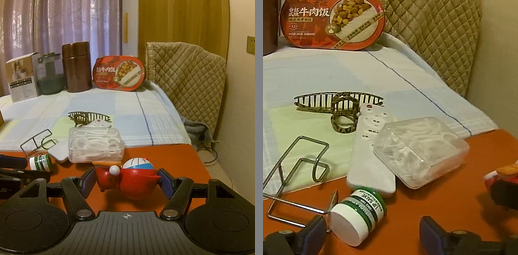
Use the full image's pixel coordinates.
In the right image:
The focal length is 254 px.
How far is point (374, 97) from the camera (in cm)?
30.8
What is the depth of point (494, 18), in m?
0.708
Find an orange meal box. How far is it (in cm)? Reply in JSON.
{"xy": [335, 18], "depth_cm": 43.7}
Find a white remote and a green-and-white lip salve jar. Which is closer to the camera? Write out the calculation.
White remote: pixel (371, 150), depth ≈ 22.6 cm
Green-and-white lip salve jar: pixel (360, 215), depth ≈ 16.1 cm
Compare the depths: 16.1 < 22.6
Answer: green-and-white lip salve jar
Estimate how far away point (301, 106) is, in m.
0.287
